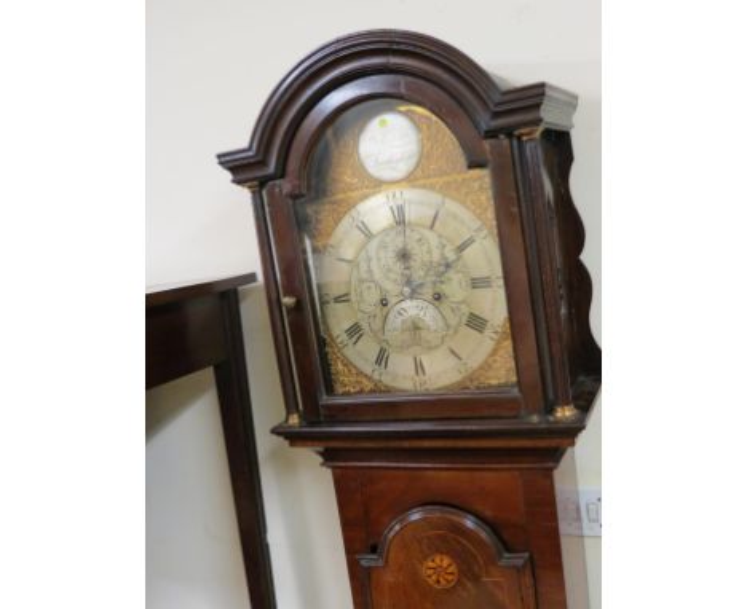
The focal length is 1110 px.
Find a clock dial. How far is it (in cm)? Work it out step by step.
Pixel: (403, 255)
Endpoints: (367, 102), (431, 389)
Apparent size = sqrt((431 - 367)^2 + (389 - 102)^2) = 294 px
True size ≈ 41.9 cm
Distance = focal length * true size / apparent size = 1110 * 41.9 / 294 = 158.2 cm
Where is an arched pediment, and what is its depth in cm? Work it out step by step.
Pixel: (404, 62)
Endpoints: (219, 155), (570, 94)
Apparent size = sqrt((570 - 219)^2 + (155 - 94)^2) = 356 px
True size ≈ 49.0 cm
Distance = focal length * true size / apparent size = 1110 * 49.0 / 356 = 152.8 cm
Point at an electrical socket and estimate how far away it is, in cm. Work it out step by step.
Pixel: (580, 510)
Endpoints: (567, 487), (589, 536)
Apparent size = sqrt((589 - 567)^2 + (536 - 487)^2) = 54 px
True size ≈ 8.8 cm
Distance = focal length * true size / apparent size = 1110 * 8.8 / 54 = 180.9 cm
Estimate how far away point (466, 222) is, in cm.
154.4
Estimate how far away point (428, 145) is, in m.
1.545
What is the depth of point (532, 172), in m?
1.500
